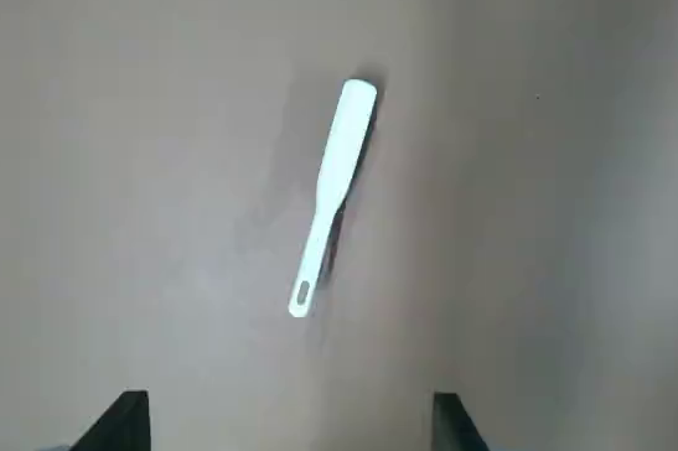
Q: how far till the fingertips are even with the brush
Use centimeters.
A: 41.9 cm
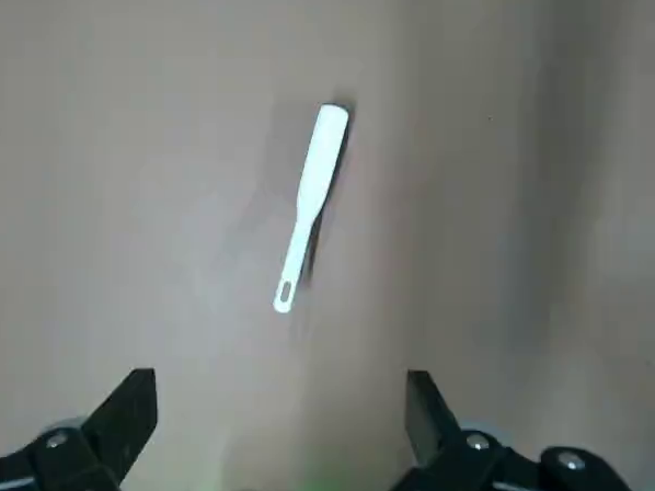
Q: how far till the fingertips are even with the brush
Use centimeters.
A: 42.4 cm
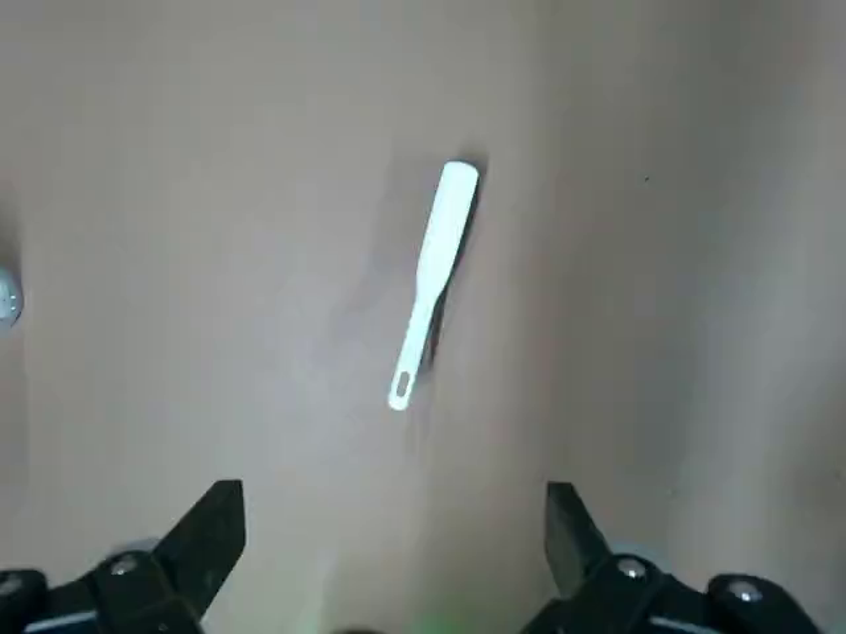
Q: how far till the fingertips are even with the brush
Use centimeters.
A: 42.8 cm
